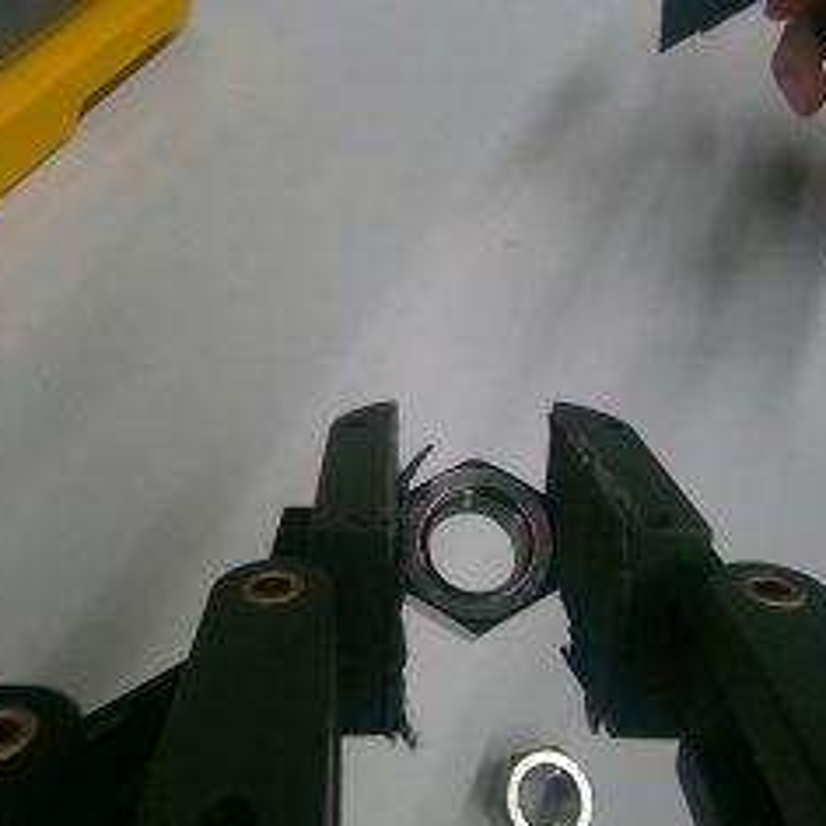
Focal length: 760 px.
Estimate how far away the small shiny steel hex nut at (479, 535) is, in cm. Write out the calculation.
Actual size ≈ 2.1 cm
Opposite edges: (479, 463), (479, 631)
Size in pixels = 631 − 463 = 168 px
Depth = focal length × actual size ÷ size in pixels = 760 × 2.1 ÷ 168 = 9.5 cm
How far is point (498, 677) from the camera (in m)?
0.19
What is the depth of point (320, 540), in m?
0.07
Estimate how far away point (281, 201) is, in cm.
25.6
